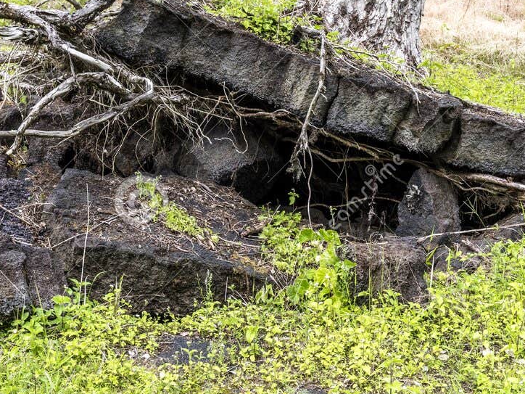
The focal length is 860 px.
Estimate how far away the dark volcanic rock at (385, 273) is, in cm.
400.0
